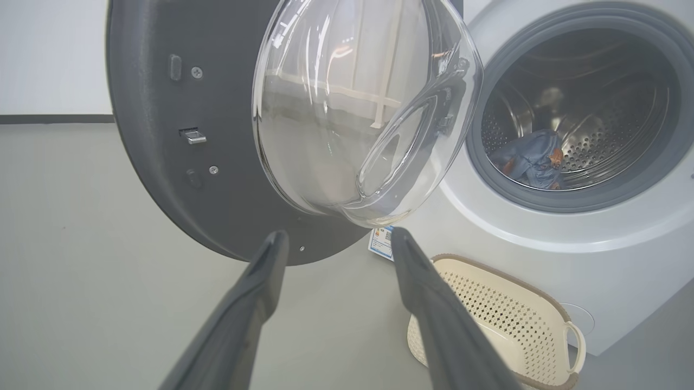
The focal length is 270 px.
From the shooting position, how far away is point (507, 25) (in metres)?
0.412

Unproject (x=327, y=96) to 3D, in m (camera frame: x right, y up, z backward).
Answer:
(-0.017, 0.085, -0.238)

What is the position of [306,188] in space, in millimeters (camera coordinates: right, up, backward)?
(-43, 1, -279)

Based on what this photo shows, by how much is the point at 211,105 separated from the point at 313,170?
108 millimetres

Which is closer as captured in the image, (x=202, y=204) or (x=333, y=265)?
(x=202, y=204)

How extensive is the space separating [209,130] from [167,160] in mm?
38

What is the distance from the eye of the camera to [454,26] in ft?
0.879

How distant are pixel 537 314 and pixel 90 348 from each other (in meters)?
0.886

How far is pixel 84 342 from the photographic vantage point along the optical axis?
0.470m

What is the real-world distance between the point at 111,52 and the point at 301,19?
0.135m

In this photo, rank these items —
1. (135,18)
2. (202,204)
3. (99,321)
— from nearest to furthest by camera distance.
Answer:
(135,18)
(202,204)
(99,321)

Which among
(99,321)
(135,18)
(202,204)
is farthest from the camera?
(99,321)

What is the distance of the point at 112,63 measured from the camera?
166 mm

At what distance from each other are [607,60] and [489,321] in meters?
0.659

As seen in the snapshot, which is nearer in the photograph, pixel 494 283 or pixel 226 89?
pixel 226 89

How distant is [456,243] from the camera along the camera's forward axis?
0.610m

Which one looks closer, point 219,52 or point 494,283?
point 219,52

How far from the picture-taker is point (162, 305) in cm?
55.8

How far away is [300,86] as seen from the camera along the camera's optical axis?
228mm

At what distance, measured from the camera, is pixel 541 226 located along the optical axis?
1.701 feet

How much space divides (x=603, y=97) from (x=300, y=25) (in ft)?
2.597

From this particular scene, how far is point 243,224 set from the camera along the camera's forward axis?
0.895 feet

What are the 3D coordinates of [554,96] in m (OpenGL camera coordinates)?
(0.560, 0.254, -0.693)
